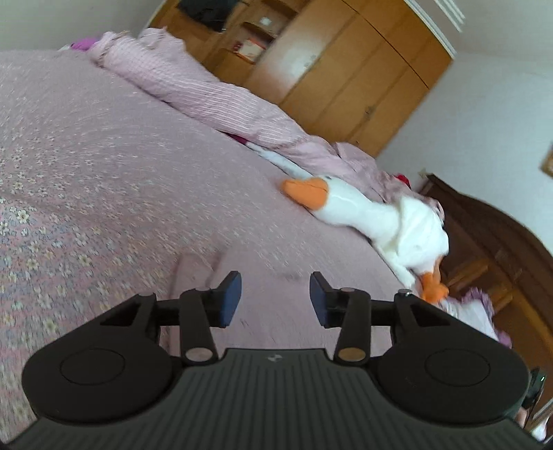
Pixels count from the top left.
Between the pink floral bedspread at pixel (104, 166) and the spot at (261, 10), the one that lies farther from the camera is the spot at (261, 10).
Between the spot at (469, 215) and the wooden wardrobe at pixel (346, 73), the one that lies farther from the camera is the wooden wardrobe at pixel (346, 73).
Between the plush goose at pixel (373, 218) and the rolled duvet at pixel (207, 93), the one that lies farther from the camera is the plush goose.
Between the spot at (450, 174) and the spot at (326, 238), the one that lies farther from the camera is the spot at (450, 174).
